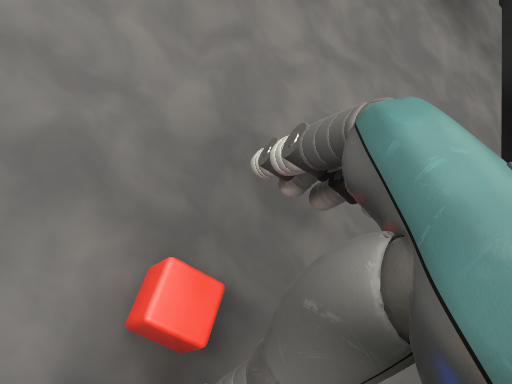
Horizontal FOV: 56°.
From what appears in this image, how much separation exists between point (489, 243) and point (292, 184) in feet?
0.480

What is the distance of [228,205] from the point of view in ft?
0.929

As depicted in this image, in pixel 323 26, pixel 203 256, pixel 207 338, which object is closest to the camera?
pixel 207 338

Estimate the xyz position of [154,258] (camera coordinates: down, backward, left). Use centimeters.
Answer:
(3.4, -24.5, 5.2)

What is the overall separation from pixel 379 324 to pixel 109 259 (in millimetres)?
167

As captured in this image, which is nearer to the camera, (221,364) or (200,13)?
(221,364)

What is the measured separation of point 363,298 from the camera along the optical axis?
96 millimetres

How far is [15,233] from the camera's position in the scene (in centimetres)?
21.2

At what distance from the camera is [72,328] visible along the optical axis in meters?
0.212

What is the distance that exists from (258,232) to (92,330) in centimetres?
11.1

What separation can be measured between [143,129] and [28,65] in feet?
0.212

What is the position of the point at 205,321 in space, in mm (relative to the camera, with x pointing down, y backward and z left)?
(59, -221, 23)

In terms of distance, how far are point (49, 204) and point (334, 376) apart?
16.9cm

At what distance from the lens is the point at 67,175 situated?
0.234m

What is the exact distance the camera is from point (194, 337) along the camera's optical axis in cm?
21.5

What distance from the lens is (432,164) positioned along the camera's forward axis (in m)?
0.103

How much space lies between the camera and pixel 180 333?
21.2 cm

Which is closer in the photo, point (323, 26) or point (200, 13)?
point (200, 13)

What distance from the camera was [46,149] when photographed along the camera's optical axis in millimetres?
233

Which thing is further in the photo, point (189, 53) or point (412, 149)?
point (189, 53)

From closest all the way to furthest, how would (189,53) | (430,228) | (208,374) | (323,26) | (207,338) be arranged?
1. (430,228)
2. (207,338)
3. (208,374)
4. (189,53)
5. (323,26)

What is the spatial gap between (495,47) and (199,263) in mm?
519

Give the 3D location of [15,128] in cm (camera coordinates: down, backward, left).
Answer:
(-3.0, -22.8, 11.3)
